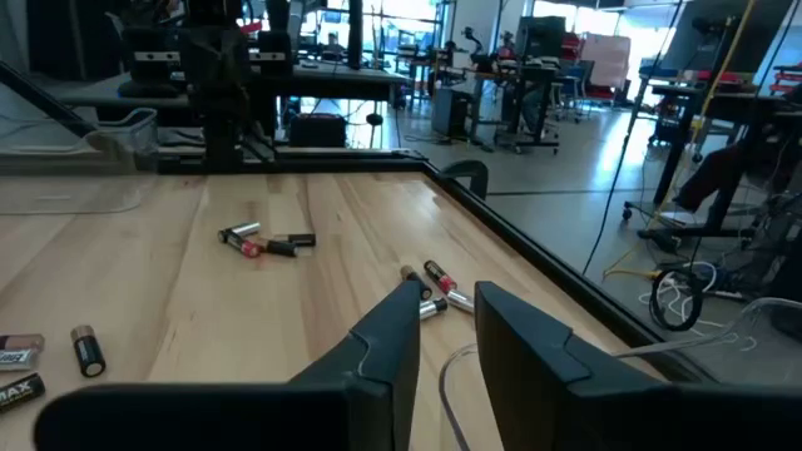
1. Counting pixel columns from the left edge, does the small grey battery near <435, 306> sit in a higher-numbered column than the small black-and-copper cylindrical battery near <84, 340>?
yes
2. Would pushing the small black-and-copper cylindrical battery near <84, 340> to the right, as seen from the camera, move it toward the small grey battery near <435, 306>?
yes
